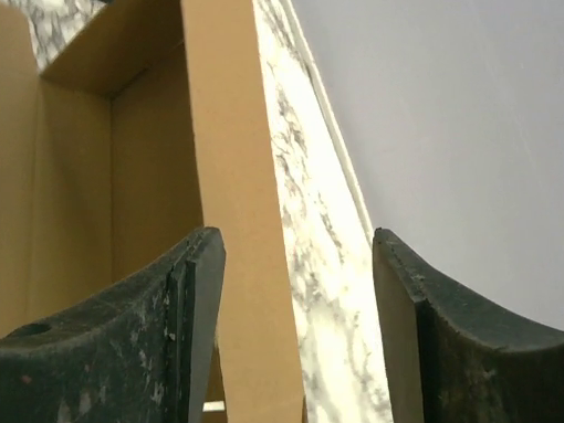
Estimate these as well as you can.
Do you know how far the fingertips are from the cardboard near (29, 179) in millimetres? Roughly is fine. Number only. 282
